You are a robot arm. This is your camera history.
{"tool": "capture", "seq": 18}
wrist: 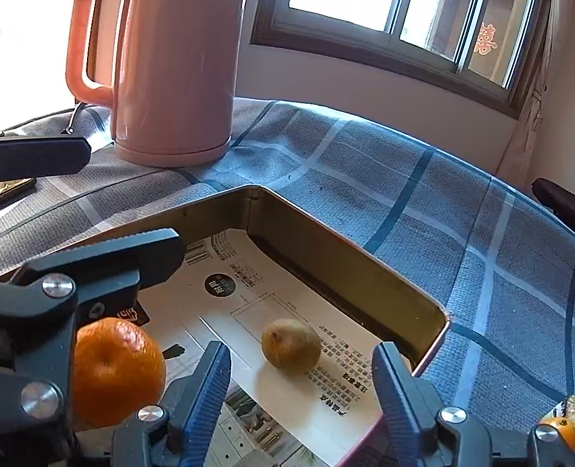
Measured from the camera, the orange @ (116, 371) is 102 millimeters away.
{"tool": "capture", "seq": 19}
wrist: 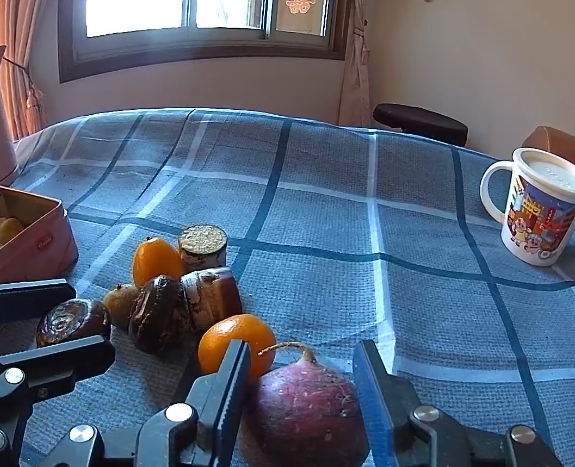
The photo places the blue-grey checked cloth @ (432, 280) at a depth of 239 millimeters.
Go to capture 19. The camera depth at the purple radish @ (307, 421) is 92 millimeters.
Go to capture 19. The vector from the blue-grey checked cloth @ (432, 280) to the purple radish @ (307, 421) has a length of 183 millimeters.
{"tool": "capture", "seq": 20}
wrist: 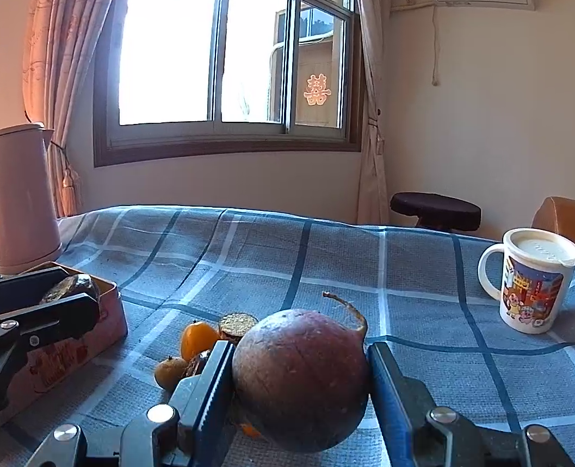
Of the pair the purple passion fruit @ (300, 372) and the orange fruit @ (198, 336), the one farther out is the orange fruit.
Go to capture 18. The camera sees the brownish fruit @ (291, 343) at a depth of 148 millimeters.
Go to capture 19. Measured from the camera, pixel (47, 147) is 406 millimeters away.
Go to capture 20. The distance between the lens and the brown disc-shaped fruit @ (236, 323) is 266 millimeters.
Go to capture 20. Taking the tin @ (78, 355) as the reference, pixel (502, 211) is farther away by 1760 millimeters.
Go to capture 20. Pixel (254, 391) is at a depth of 89 millimeters.
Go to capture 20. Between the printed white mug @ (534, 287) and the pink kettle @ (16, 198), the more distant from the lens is the pink kettle.
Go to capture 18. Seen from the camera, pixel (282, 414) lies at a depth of 135 millimeters.
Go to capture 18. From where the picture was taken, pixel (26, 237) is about 186 millimeters away.
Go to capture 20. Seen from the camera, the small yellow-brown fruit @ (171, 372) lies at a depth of 212 millimeters.
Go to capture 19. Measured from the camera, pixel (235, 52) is 1439 millimeters away.
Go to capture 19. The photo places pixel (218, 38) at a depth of 1392 millimeters.
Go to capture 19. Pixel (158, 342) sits 153 millimeters from the camera.
